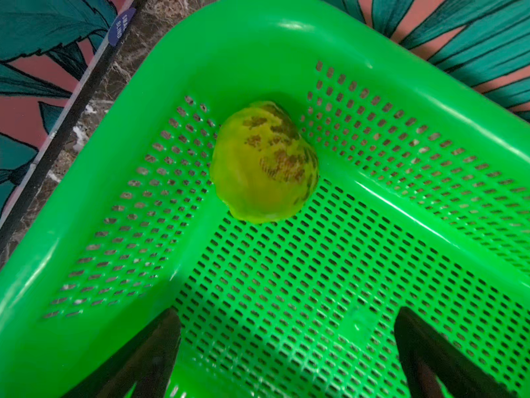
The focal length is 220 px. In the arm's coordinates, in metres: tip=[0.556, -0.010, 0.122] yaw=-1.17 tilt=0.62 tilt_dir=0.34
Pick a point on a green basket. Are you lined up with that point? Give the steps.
Green basket: at (283, 52)
Spot straight below the gripper: (280, 276)
Error right in the picture ≈ 0.000 m
Error up in the picture ≈ 0.127 m
Picture right, in the arm's axes = (cos(yaw), sin(yaw)) = (cos(-1.17), sin(-1.17)) = (0.390, -0.921)
Picture up, in the arm's axes = (-sin(yaw), cos(yaw)) = (0.921, 0.390)
Move = error right · picture right + error up · picture up = 0.000 · (0.390, -0.921) + 0.127 · (0.921, 0.390) = (0.117, 0.050) m
Goal = tip + move = (0.556, -0.010) + (0.117, 0.050) = (0.673, 0.040) m
Length of the move = √(0.117² + 0.050²) = 0.127 m
Lined up (within 0.02 m)? 0.127 ≥ 0.02, so no
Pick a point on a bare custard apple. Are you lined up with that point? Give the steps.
Bare custard apple: at (264, 161)
Spot straight below the gripper: (280, 276)
Error right in the picture ≈ -0.011 m
Error up in the picture ≈ 0.072 m
Picture right, in the arm's axes = (cos(yaw), sin(yaw)) = (cos(-1.17), sin(-1.17)) = (0.390, -0.921)
Picture up, in the arm's axes = (-sin(yaw), cos(yaw)) = (0.921, 0.390)
Move = error right · picture right + error up · picture up = -0.011 · (0.390, -0.921) + 0.072 · (0.921, 0.390) = (0.062, 0.038) m
Goal = tip + move = (0.556, -0.010) + (0.062, 0.038) = (0.618, 0.028) m
Length of the move = √(0.062² + 0.038²) = 0.073 m
Lined up (within 0.02 m)? 0.073 ≥ 0.02, so no
